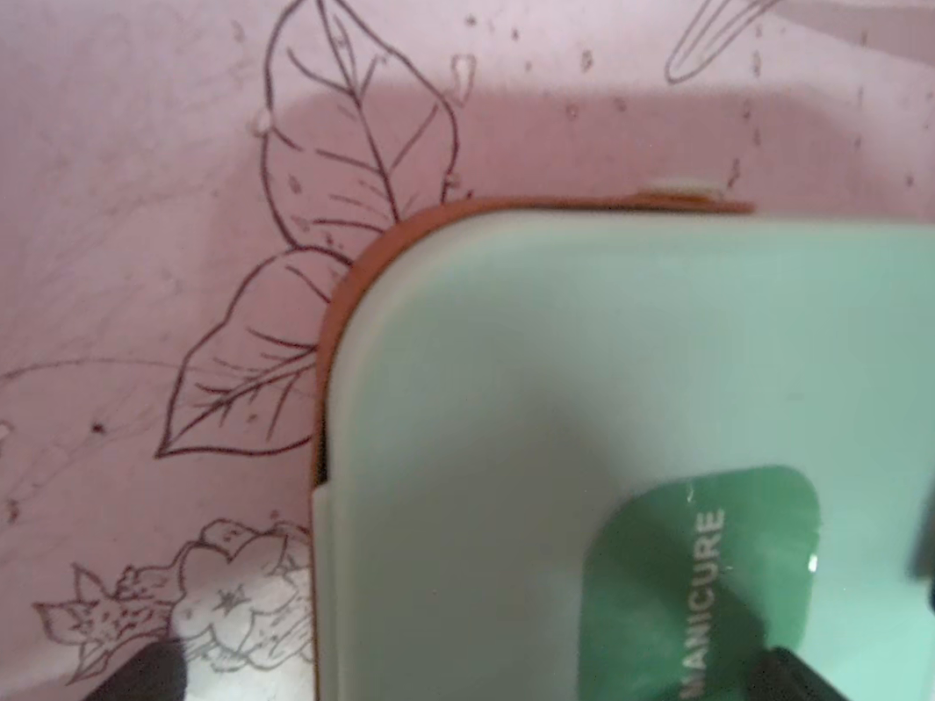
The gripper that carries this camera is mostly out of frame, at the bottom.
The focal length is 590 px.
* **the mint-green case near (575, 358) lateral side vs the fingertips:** right
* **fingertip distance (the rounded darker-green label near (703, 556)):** 42 millimetres
